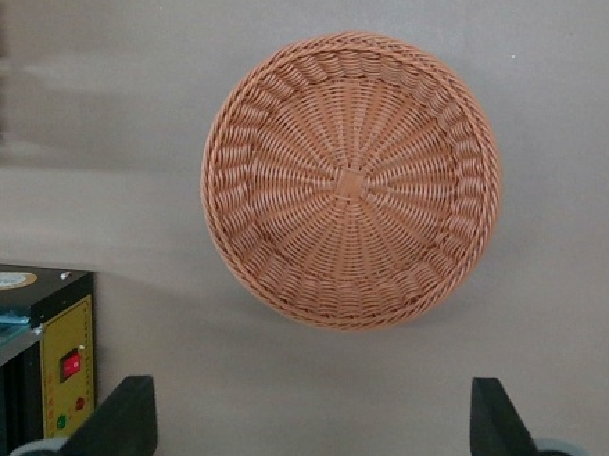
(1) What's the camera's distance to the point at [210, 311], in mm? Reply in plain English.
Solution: Depth: 628 mm.
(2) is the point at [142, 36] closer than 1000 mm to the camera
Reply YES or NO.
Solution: YES
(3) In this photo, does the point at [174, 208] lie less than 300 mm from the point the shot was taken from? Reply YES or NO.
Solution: NO
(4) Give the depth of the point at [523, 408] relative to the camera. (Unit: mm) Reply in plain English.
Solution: Roughly 606 mm from the viewpoint.
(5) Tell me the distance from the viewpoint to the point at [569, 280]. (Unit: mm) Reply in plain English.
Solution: 570 mm, roughly.
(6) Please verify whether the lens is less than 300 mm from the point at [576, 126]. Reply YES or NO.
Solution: NO
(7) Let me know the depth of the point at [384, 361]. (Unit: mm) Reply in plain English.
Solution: 615 mm from the camera.
